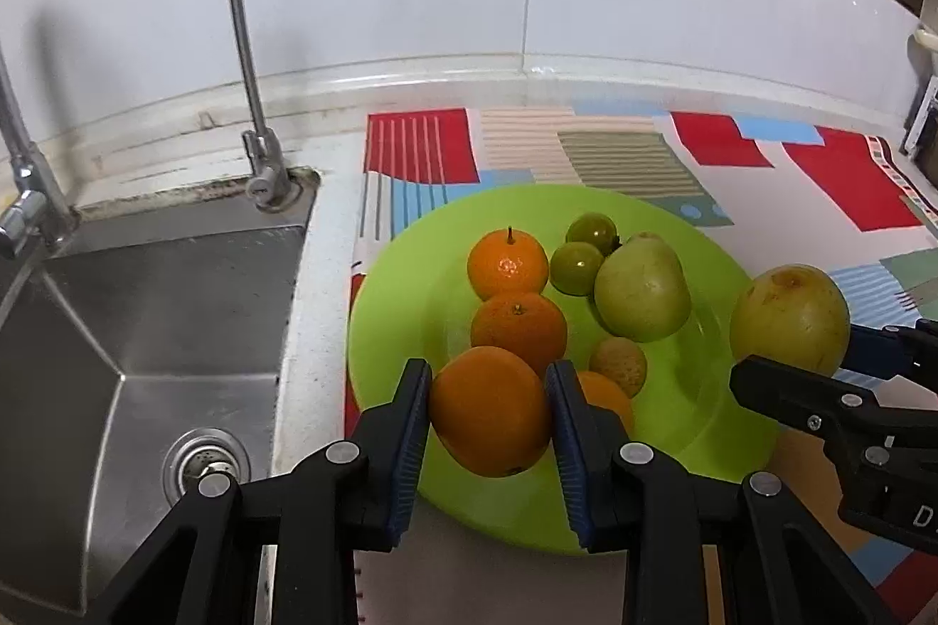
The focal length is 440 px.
(1) how wide the round orange fruit at pixel (491, 421) is in cm?
Solution: 2.9 cm
(2) At what distance from the camera does the round orange fruit at pixel (491, 421) appear in cm?
Solution: 9.8 cm
(3) Looking at this photo, what's the depth of the green plate at pixel (416, 302) in cm?
Solution: 21.4 cm
